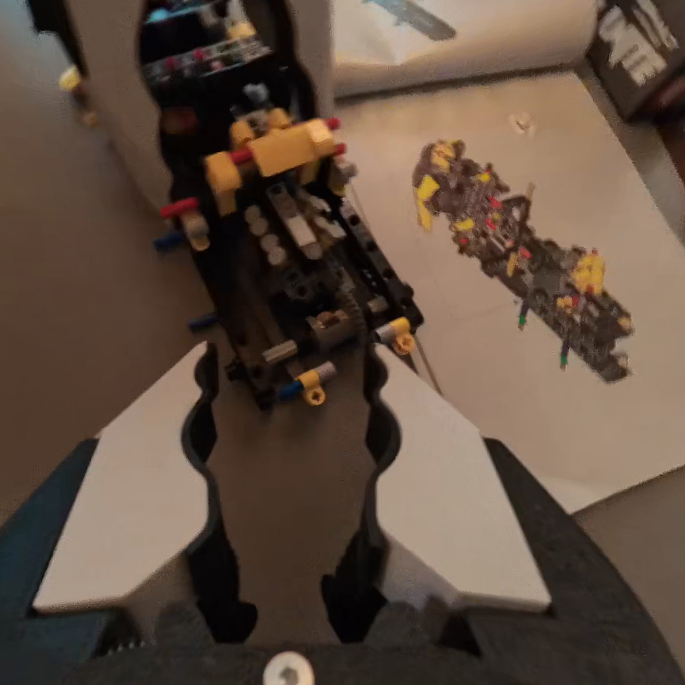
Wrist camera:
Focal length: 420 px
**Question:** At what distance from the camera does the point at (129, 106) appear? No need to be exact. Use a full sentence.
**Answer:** The estimated depth of the point at (129, 106) from the camera is 6 in.

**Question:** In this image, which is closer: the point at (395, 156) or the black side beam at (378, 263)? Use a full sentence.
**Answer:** Of the point at (395, 156) and the black side beam at (378, 263), the shallower in depth is the black side beam at (378, 263).

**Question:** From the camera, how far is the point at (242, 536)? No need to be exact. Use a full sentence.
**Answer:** The range from the camera to the point at (242, 536) is 7 in.

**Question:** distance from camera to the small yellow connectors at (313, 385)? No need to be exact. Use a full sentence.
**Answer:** The small yellow connectors at (313, 385) lie at roughly 7 in from the camera.

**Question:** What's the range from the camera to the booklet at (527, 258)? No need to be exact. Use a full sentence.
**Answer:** In this image, the depth of the booklet at (527, 258) is roughly 10 in.

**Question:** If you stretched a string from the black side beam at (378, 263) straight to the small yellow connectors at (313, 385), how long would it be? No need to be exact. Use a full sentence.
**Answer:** The 3D distance between the black side beam at (378, 263) and the small yellow connectors at (313, 385) comes to 3 in.

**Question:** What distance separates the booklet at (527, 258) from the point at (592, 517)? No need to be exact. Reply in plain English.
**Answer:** Straight-line distance, the booklet at (527, 258) to the point at (592, 517): 6 in.

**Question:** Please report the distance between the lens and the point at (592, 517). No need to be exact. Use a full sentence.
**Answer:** From the viewpoint of this photo, the point at (592, 517) is 8 in away.

